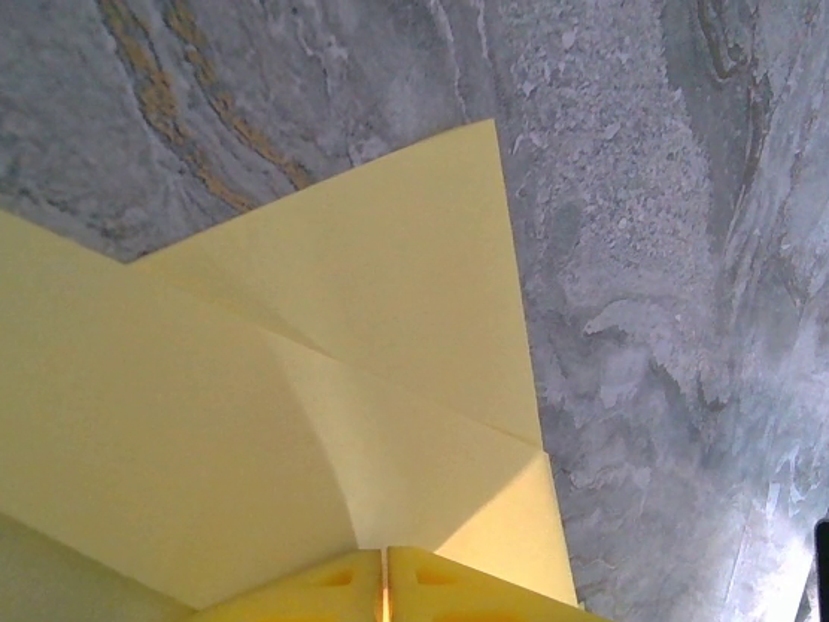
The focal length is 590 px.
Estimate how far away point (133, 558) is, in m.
0.065
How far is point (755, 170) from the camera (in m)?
0.174
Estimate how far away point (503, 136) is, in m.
0.092
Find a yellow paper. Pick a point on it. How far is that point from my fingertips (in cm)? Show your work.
Where the fingertips would meet: at (379, 579), depth ~ 9.3 cm
Yellow paper: at (382, 267), depth ~ 8.0 cm
Ahead = object depth - fingertip depth = 8.0 - 9.3 = -1.3 cm
Right of the fingertips ~ 0.0 cm
Down from the fingertips ~ -4.7 cm
Distance = sqrt(ahead**2 + right**2 + down**2) = sqrt((-1.3)**2 + 0.0**2 + (-4.7)**2) = 4.9 cm
